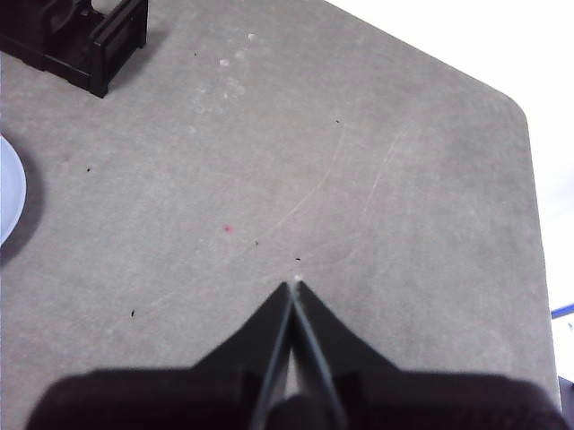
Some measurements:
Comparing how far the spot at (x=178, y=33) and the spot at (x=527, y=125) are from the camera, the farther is the spot at (x=527, y=125).
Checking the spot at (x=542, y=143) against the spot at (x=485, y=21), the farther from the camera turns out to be the spot at (x=542, y=143).
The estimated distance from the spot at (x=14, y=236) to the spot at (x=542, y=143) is 0.941 meters.
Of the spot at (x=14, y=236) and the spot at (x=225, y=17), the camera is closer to the spot at (x=14, y=236).
